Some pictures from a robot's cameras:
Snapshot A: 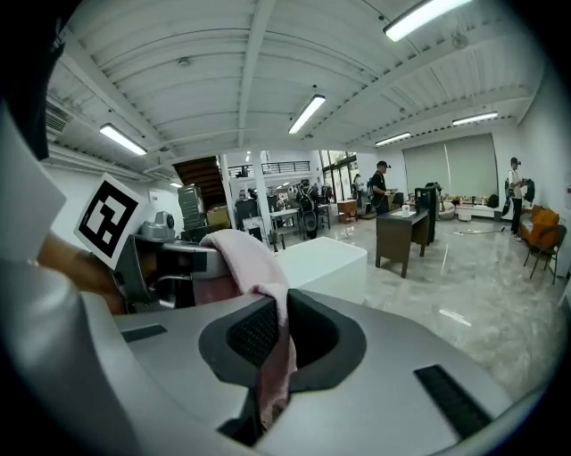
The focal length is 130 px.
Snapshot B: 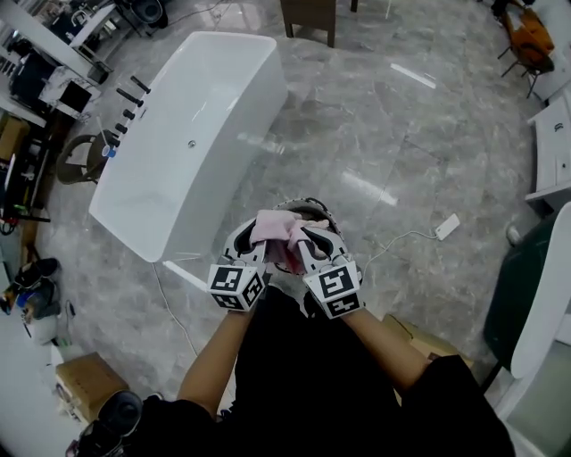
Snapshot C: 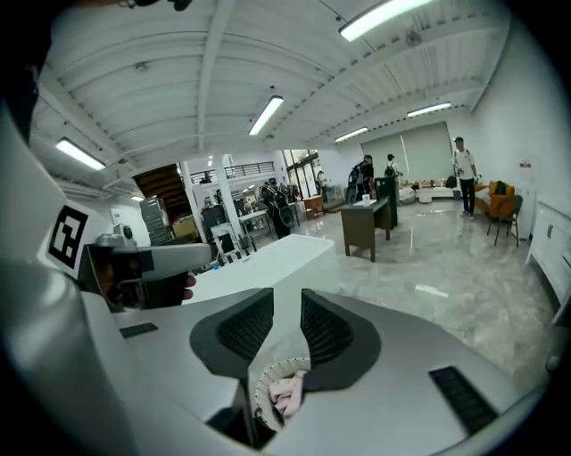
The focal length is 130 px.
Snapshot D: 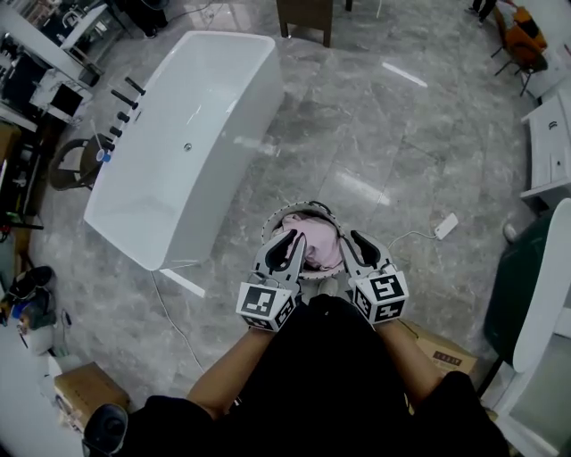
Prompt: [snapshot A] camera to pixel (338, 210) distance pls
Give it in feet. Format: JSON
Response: {"value_ft": 15.2}

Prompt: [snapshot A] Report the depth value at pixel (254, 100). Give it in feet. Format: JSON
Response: {"value_ft": 5.9}

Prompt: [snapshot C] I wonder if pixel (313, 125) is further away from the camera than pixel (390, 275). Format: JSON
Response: {"value": true}

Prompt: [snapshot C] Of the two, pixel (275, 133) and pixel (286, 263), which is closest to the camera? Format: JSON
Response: {"value": "pixel (286, 263)"}

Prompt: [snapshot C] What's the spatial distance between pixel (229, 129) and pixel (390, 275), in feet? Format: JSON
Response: {"value_ft": 13.1}

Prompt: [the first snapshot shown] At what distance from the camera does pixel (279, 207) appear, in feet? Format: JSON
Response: {"value_ft": 13.7}

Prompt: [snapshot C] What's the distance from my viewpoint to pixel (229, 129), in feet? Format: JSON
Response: {"value_ft": 8.7}

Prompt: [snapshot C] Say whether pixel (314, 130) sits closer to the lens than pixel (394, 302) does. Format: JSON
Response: {"value": false}

